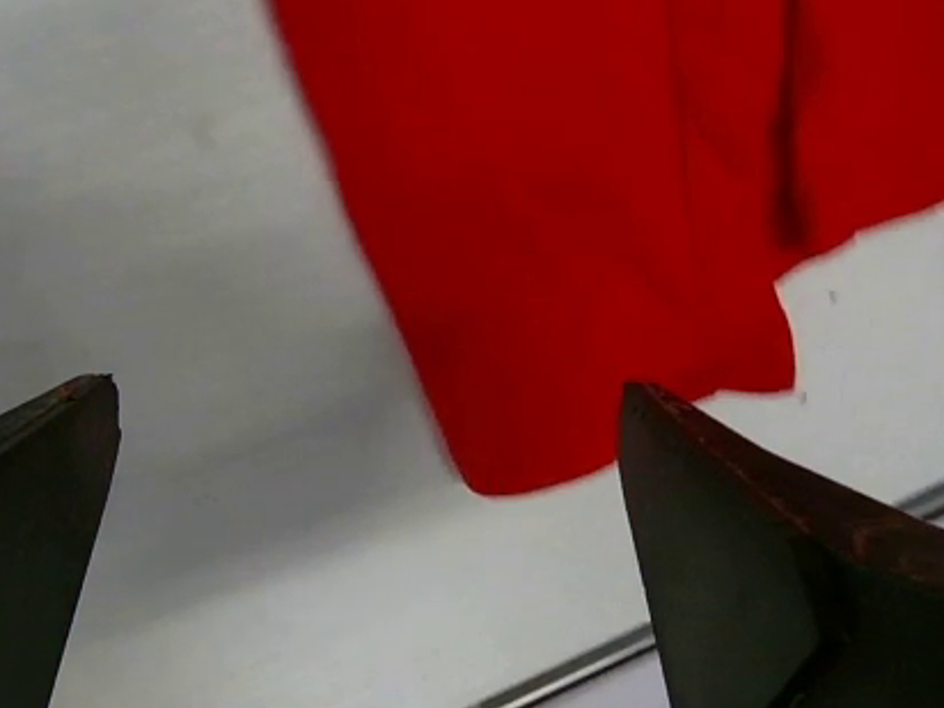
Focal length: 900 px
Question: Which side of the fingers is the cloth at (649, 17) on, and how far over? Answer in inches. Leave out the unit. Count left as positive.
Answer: -2.4

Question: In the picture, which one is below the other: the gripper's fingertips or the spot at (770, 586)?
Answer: the spot at (770, 586)

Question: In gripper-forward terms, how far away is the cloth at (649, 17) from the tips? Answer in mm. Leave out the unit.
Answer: 90

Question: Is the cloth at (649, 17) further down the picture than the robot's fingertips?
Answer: no

